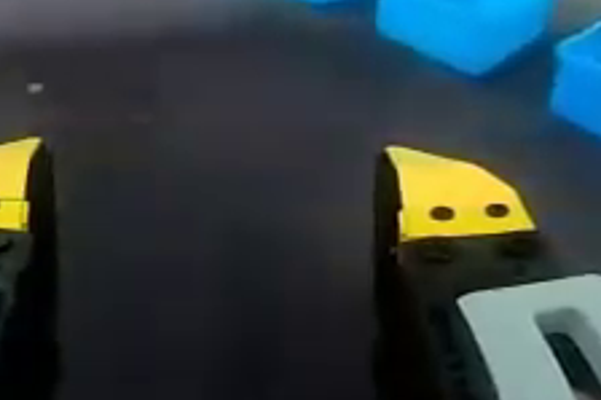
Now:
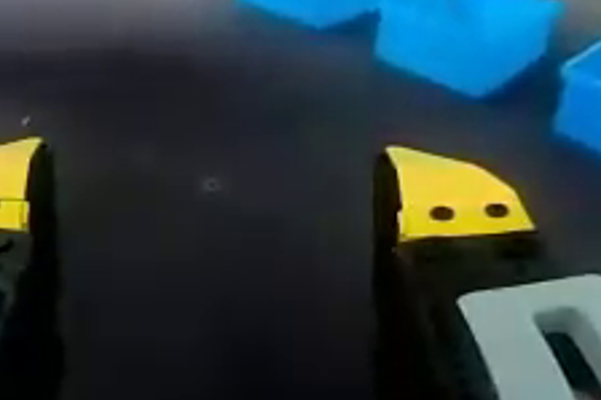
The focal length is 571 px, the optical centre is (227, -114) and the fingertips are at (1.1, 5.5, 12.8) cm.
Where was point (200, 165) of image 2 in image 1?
[201, 141]
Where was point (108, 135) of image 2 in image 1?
[113, 111]
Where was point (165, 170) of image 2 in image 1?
[167, 146]
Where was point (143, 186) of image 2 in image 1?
[146, 166]
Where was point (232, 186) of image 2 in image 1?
[233, 162]
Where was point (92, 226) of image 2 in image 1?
[95, 212]
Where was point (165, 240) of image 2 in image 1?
[166, 212]
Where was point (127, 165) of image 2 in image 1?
[130, 142]
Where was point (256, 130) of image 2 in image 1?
[257, 103]
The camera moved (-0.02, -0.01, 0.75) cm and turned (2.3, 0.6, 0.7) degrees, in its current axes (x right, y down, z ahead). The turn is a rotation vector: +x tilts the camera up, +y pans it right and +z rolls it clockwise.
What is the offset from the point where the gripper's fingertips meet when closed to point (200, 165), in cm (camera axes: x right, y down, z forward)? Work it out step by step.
In image 1: (201, 141)
Lens distortion: too large to triangulate
Depth: about 29.2 cm
Right of the camera: about -1.5 cm
Down from the camera: about 15.6 cm
Offset = (right, down, depth) - fingertips = (-1.5, 15.6, 29.2) - (1.1, 5.5, 12.8) = (-2.6, 10.1, 16.4) cm
Between the fingers? no
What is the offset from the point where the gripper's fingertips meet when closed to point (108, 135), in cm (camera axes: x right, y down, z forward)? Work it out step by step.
In image 1: (113, 111)
Lens distortion: too large to triangulate
Depth: about 31.3 cm
Right of the camera: about -7.1 cm
Down from the camera: about 14.9 cm
Offset = (right, down, depth) - fingertips = (-7.1, 14.9, 31.3) - (1.1, 5.5, 12.8) = (-8.2, 9.4, 18.5) cm
Between the fingers? no
